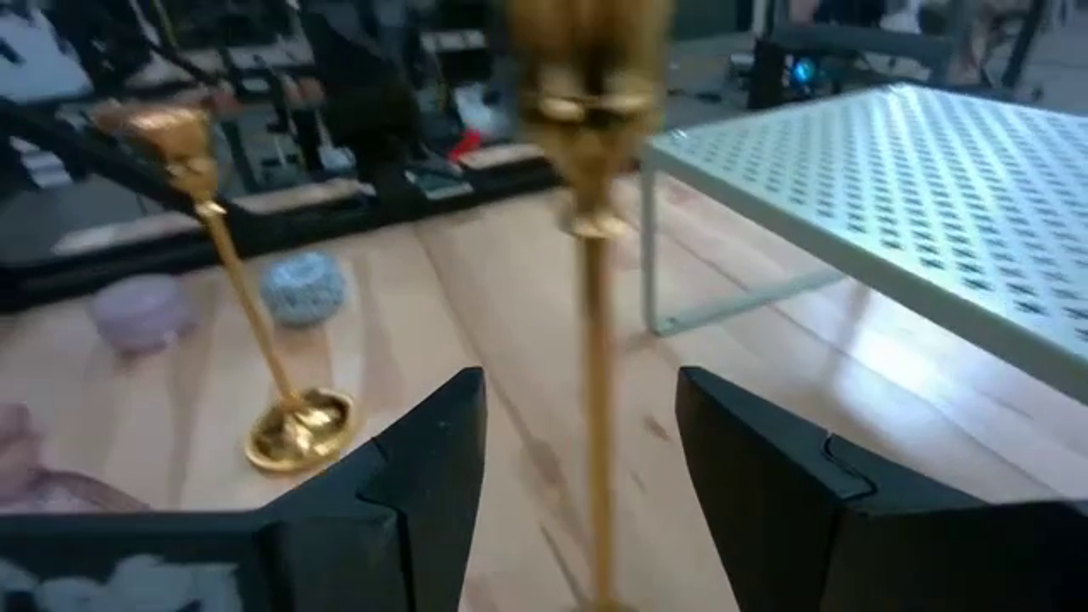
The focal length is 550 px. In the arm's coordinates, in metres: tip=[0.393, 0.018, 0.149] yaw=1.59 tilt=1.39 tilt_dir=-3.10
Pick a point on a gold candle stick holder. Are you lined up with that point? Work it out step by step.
Gold candle stick holder: pixel (300, 436)
Where the gripper would land if it went straight down: (594, 397)
Gap right in the image ≈ -0.170 m
Gap up in the image ≈ 0.148 m (measured in the arm's xy plane; from this camera angle, the point appears below the landing spot)
Image right, in the arm's axes = (cos(yaw), sin(yaw)) = (cos(1.59), sin(1.59)) = (-0.019, 1.000)
Image up, in the arm's axes = (-sin(yaw), cos(yaw)) = (-1.000, -0.019)
Move = gap right × image right + gap up × image up = -0.170 × (-0.019, 1.000) + 0.148 × (-1.000, -0.019) = (-0.145, -0.173) m
New position = tip + move = (0.393, 0.018) + (-0.145, -0.173) = (0.248, -0.155) m
Distance to move = √((-0.145)² + (-0.173)²) = 0.226 m
Lined up (within 0.02 m)? 0.226 ≥ 0.02, so no
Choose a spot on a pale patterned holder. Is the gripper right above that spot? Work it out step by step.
Pale patterned holder: pixel (141, 313)
Where the gripper would land if it went straight down: (594, 397)
Gap right in the image ≈ -0.324 m
Gap up in the image ≈ 0.258 m
Image right, in the arm's axes = (cos(yaw), sin(yaw)) = (cos(1.59), sin(1.59)) = (-0.019, 1.000)
Image up, in the arm's axes = (-sin(yaw), cos(yaw)) = (-1.000, -0.019)
Move = gap right × image right + gap up × image up = -0.324 × (-0.019, 1.000) + 0.258 × (-1.000, -0.019) = (-0.252, -0.329) m
New position = tip + move = (0.393, 0.018) + (-0.252, -0.329) = (0.141, -0.311) m
Distance to move = √((-0.252)² + (-0.329)²) = 0.414 m
Lined up (within 0.02 m)? 0.414 ≥ 0.02, so no
